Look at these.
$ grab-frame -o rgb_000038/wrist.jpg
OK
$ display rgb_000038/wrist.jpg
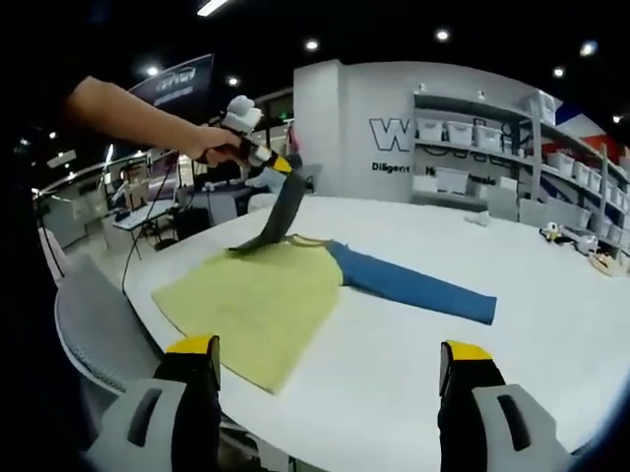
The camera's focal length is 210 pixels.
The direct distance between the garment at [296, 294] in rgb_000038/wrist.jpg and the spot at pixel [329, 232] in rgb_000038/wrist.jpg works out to 0.346 metres.
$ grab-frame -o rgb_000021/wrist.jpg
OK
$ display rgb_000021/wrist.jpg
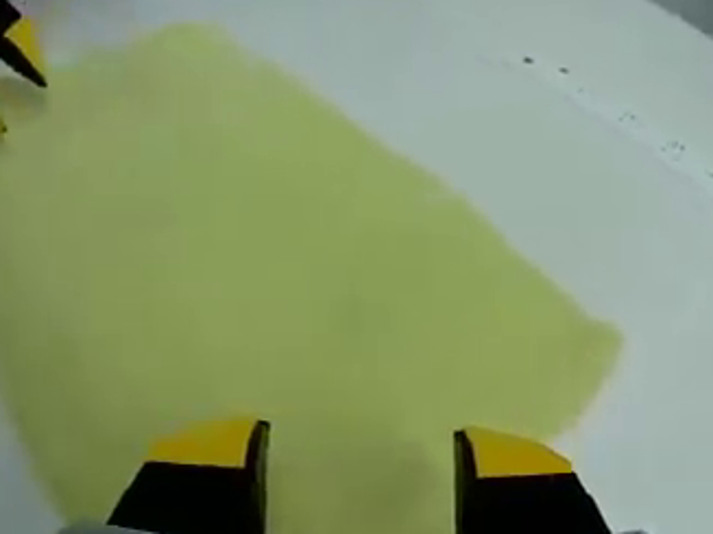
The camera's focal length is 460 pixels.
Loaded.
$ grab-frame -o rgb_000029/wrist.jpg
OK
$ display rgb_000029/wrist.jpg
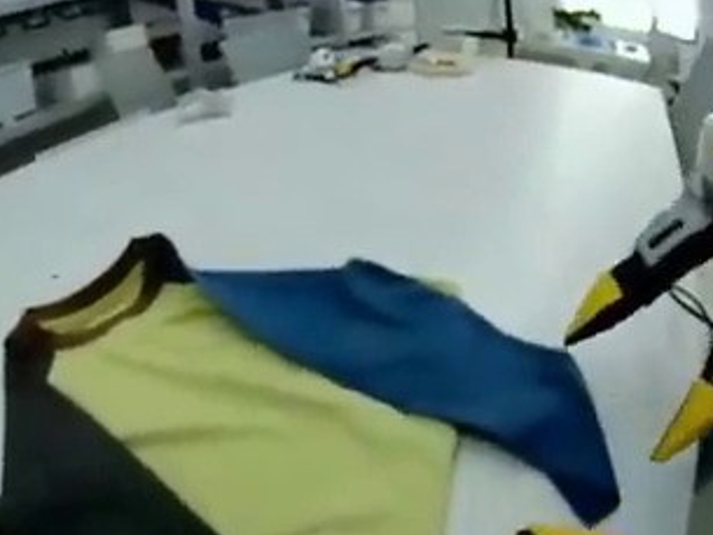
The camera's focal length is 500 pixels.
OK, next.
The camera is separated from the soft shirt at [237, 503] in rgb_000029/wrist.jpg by 0.239 metres.
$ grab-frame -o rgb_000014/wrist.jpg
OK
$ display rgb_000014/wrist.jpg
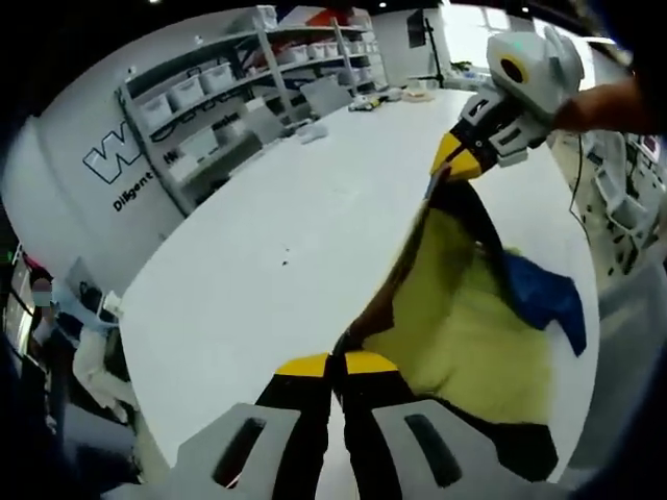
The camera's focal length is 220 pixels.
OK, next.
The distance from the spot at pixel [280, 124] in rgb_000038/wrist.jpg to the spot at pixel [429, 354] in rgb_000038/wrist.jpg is 4.112 metres.
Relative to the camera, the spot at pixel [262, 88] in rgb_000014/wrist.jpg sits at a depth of 2.240 metres.
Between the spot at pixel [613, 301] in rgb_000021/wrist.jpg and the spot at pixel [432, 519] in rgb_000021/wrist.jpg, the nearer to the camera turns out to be the spot at pixel [432, 519] in rgb_000021/wrist.jpg.
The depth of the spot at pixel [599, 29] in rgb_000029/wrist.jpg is 3.296 metres.
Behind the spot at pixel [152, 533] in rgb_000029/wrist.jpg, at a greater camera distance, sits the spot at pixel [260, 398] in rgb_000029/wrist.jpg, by 0.096 metres.
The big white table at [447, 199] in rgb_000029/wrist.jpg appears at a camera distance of 0.584 metres.
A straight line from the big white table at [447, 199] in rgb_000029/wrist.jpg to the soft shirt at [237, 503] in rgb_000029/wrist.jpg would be 0.437 metres long.
